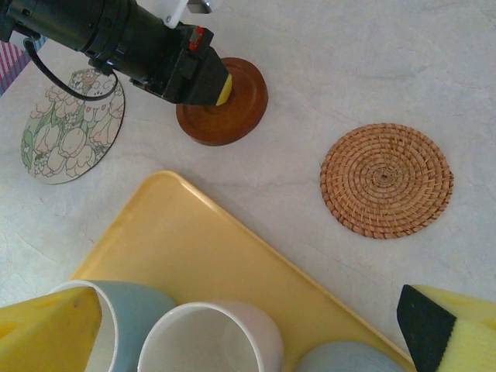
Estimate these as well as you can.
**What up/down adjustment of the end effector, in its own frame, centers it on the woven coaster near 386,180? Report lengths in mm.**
40 mm down.

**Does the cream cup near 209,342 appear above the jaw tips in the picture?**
No.

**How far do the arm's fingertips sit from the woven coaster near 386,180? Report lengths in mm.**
About 218 mm.

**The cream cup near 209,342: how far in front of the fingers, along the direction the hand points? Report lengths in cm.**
About 10 cm.

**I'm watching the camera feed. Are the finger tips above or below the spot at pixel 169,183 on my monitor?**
Below.

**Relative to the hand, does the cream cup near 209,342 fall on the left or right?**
Left.

